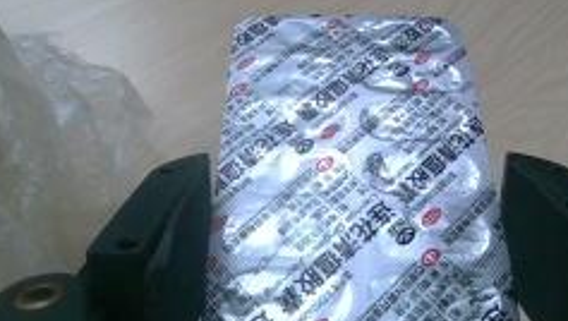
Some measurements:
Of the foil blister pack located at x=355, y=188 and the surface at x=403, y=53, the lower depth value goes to the foil blister pack located at x=355, y=188.
